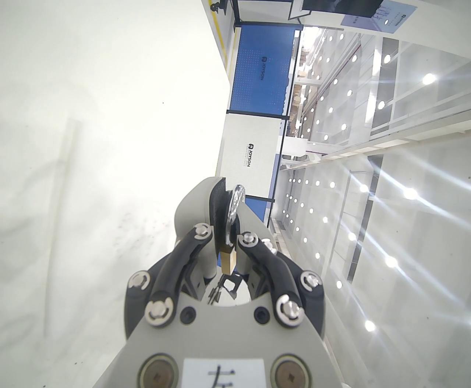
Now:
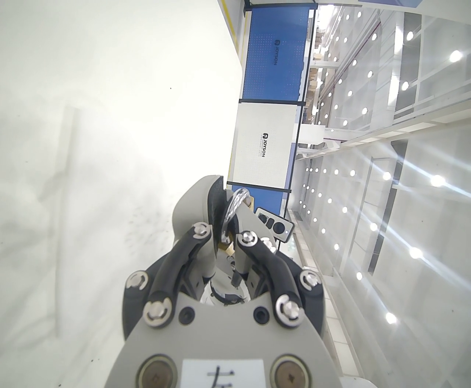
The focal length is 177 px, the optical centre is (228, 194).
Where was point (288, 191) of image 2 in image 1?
[272, 200]
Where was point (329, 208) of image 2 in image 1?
[310, 218]
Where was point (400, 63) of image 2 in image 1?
[377, 84]
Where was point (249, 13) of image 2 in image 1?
[239, 29]
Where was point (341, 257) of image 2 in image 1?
[322, 266]
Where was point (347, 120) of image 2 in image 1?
[328, 135]
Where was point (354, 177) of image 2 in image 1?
[333, 189]
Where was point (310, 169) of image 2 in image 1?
[292, 180]
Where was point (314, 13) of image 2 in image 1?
[300, 33]
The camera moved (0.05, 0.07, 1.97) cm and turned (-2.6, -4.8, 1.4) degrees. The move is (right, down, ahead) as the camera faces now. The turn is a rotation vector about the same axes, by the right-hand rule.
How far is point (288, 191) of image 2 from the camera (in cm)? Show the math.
In image 1: (272, 200)
Lens distortion: small
Without the rotation = (272, 200) rotated by (2.6, 4.8, -1.4) degrees = (288, 191)
Parallax in x = 288 - 288 = 0 px, too small to triangulate
Estimated depth ≈ 288.4 cm
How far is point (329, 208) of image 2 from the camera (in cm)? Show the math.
In image 1: (310, 218)
Lens distortion: small
Without the rotation = (310, 218) rotated by (2.6, 4.8, -1.4) degrees = (329, 208)
Parallax in x = 329 - 329 = 0 px, too small to triangulate
Estimated depth ≈ 539.5 cm
